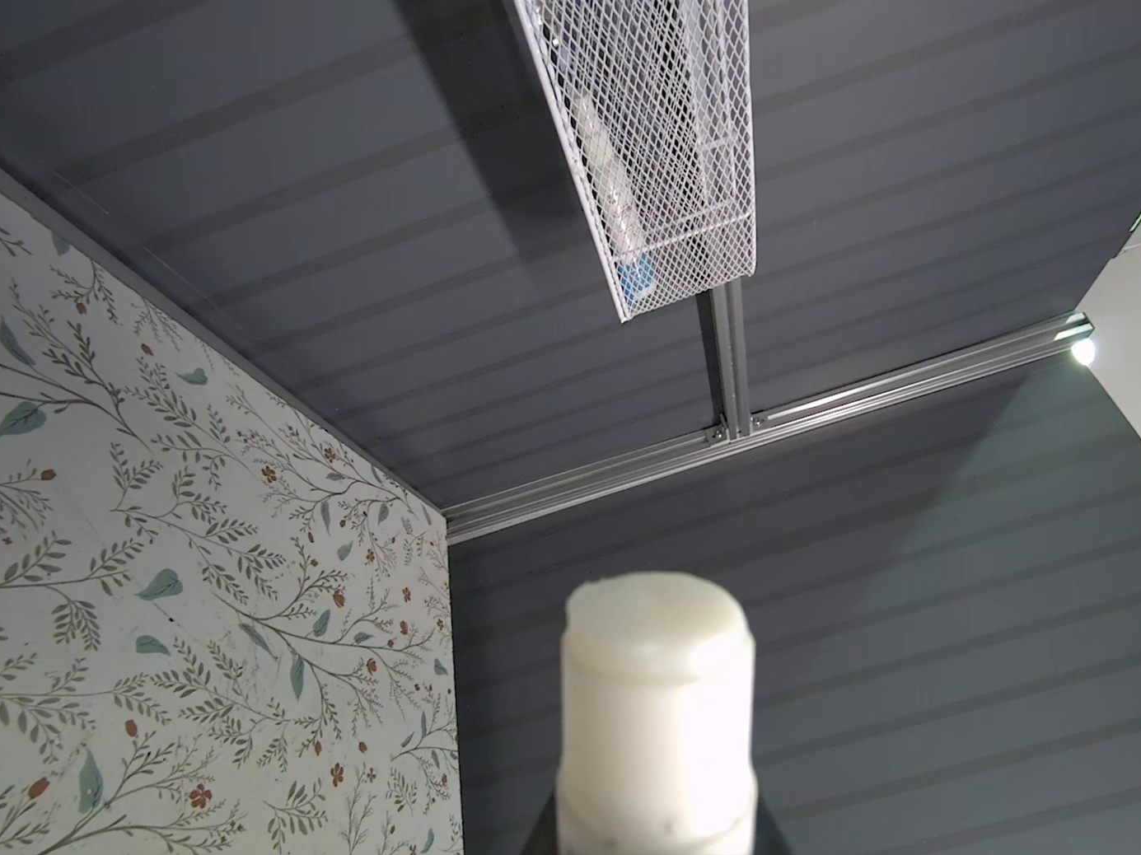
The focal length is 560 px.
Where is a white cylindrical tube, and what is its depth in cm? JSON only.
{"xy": [659, 647], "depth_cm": 6.3}
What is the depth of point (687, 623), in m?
0.065
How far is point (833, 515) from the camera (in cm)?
74.5
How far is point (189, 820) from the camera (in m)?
0.356
